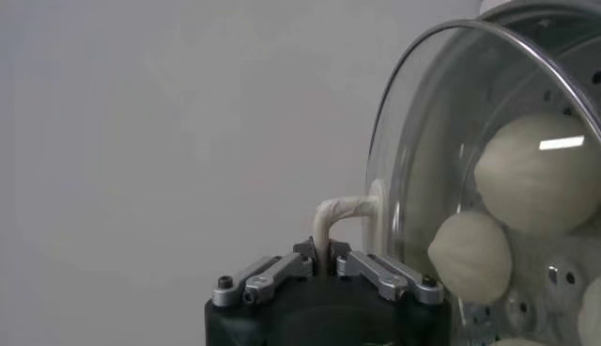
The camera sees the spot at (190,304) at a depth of 51.8 cm.
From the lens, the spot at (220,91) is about 53.0 cm away.
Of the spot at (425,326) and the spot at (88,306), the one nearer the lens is the spot at (425,326).
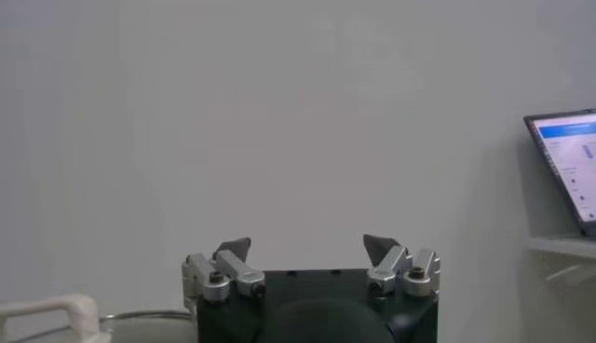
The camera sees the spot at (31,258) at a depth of 61.5 cm.
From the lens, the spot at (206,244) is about 63.5 cm away.
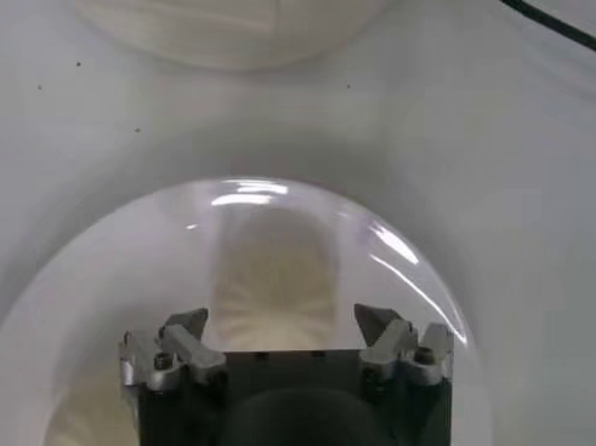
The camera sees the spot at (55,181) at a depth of 25.7 cm.
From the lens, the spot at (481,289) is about 30.8 cm away.
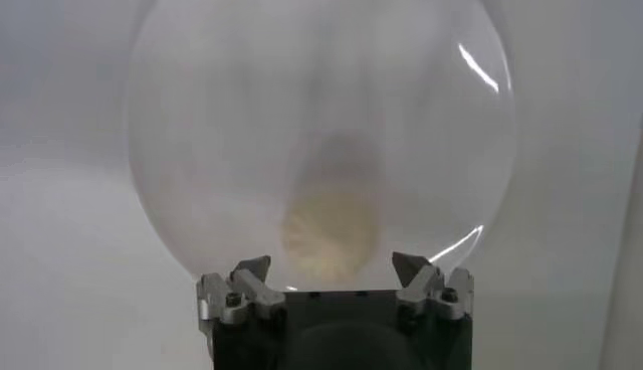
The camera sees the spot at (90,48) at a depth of 25.6 cm.
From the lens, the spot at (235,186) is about 27.9 cm away.
